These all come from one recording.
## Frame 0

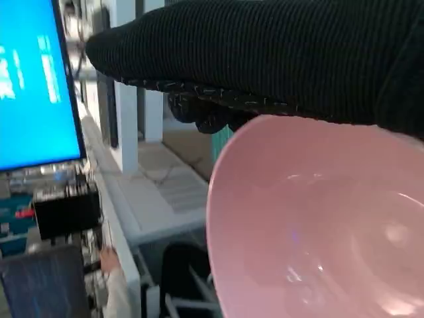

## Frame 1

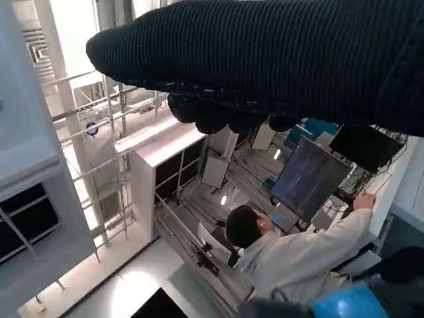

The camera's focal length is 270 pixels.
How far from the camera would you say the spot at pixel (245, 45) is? Looking through the camera, the spot at pixel (245, 45) is about 64 millimeters away.
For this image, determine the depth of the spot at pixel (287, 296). From the lens, the spot at pixel (287, 296) is about 997 millimeters away.
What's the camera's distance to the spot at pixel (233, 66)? Relative to the camera, the spot at pixel (233, 66) sits at a depth of 67 millimeters.
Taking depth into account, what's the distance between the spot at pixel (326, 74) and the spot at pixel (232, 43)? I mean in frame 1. The distance separating the spot at pixel (326, 74) and the spot at pixel (232, 43) is roughly 23 millimeters.
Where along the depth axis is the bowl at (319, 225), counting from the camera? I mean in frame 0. The bowl at (319, 225) lies at roughly 160 millimeters from the camera.
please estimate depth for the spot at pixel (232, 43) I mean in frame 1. Measured from the camera, the spot at pixel (232, 43) is 65 millimeters away.
